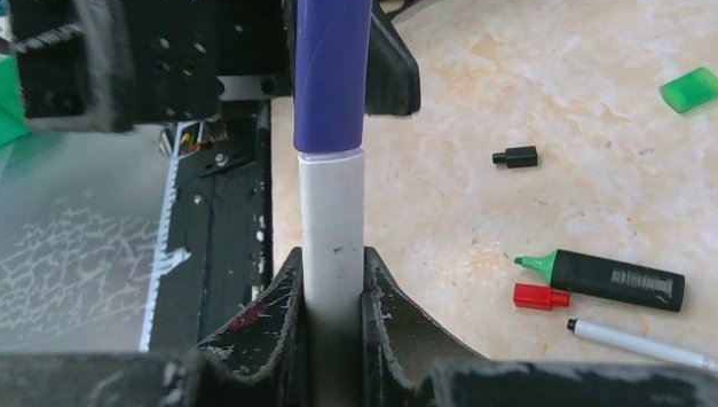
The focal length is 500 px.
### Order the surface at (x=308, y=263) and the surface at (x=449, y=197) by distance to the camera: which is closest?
The surface at (x=308, y=263)

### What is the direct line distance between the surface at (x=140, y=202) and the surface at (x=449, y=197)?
14 inches

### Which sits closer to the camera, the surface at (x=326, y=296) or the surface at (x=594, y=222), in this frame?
The surface at (x=326, y=296)

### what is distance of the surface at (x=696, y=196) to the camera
13 inches

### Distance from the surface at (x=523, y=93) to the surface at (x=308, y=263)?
15 inches

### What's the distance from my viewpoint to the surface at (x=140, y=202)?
22 inches

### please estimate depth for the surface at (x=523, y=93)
17 inches

